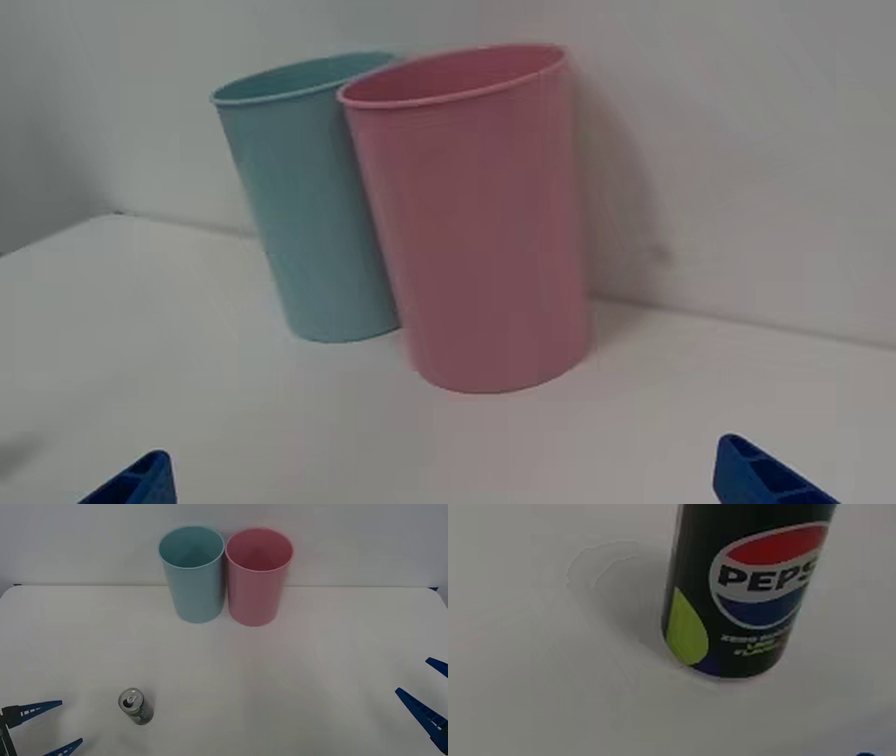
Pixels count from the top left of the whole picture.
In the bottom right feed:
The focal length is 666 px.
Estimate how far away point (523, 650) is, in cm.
26.8
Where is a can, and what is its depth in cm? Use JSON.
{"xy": [763, 528], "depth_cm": 21.0}
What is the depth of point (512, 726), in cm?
24.1
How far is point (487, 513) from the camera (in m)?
0.33
